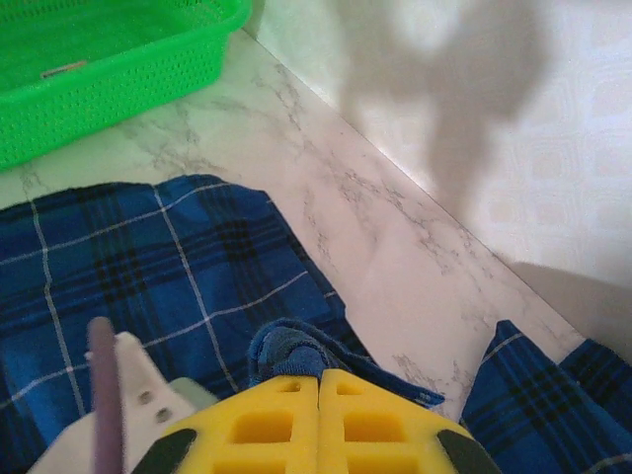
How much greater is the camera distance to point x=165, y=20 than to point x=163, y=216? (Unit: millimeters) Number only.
154
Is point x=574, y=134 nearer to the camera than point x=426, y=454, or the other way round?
point x=426, y=454
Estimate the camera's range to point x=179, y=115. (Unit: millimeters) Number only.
452
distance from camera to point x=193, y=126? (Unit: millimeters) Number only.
446
